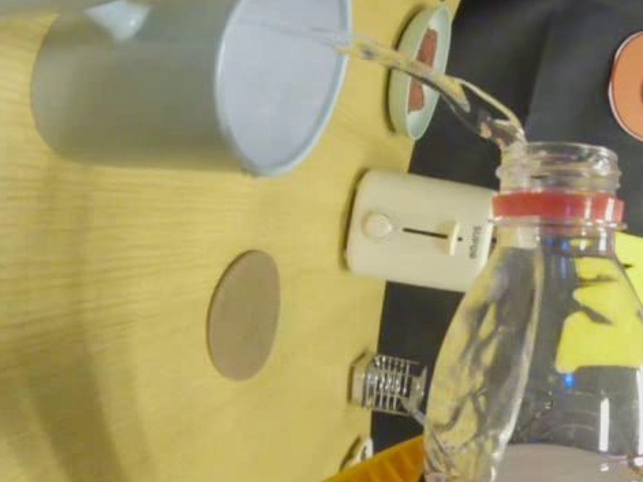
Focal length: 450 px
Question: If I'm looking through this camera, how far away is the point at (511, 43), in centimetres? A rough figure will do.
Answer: 71 cm

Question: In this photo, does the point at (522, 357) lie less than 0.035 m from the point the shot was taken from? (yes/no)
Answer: No

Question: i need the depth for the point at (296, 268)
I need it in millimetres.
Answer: 374 mm

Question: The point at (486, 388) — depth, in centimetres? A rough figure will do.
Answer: 8 cm

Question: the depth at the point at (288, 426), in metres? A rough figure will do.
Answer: 0.38 m

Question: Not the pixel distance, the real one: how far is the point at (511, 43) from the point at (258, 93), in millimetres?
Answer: 778 mm

